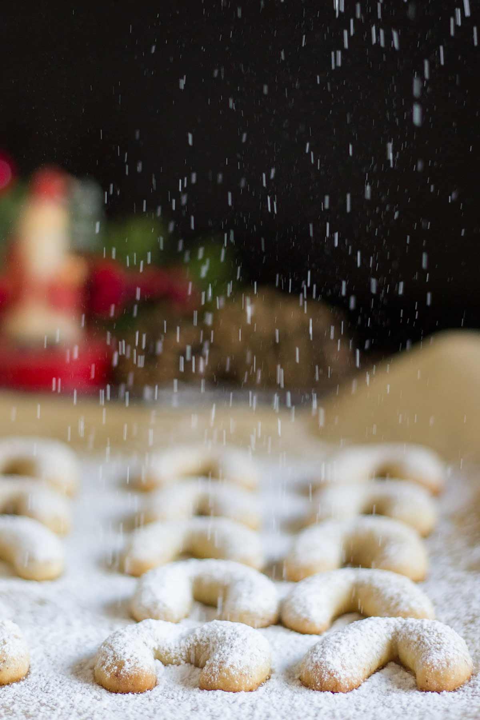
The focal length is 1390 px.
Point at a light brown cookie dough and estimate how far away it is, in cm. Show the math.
Position in the image: (181, 646)
Endpoints: (96, 659), (269, 655)
Size in pixels = sqrt((269 - 96)^2 + (659 - 655)^2) = 173 px
Real size ≈ 5.8 cm
Distance from the camera = focal length * real size / size in pixels = 1390 * 5.8 / 173 = 46.6 cm
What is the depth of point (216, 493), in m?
0.647
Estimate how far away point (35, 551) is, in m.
0.562
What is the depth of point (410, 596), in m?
0.515
